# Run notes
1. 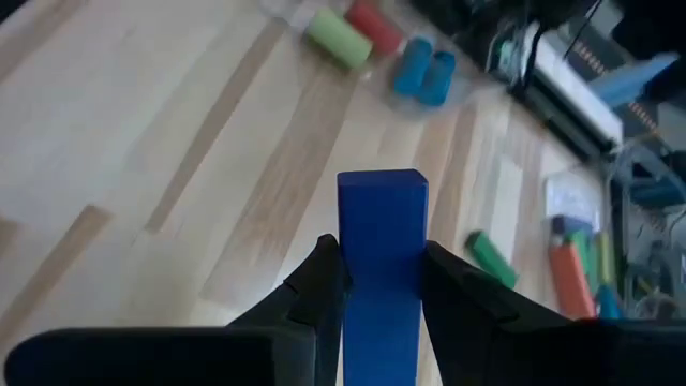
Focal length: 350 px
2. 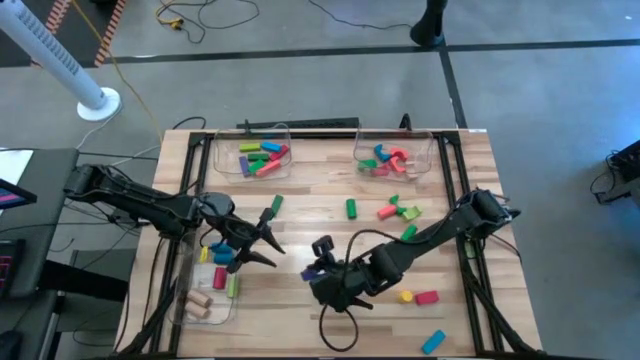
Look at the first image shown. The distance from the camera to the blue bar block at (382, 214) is nine centimetres.
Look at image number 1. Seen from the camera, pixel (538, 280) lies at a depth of forty-four centimetres.
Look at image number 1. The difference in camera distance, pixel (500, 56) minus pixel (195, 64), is nineteen centimetres.
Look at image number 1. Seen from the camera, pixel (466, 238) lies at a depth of thirty-nine centimetres.
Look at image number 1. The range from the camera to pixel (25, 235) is twenty centimetres.
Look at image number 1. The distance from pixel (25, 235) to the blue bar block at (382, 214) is twenty-two centimetres.
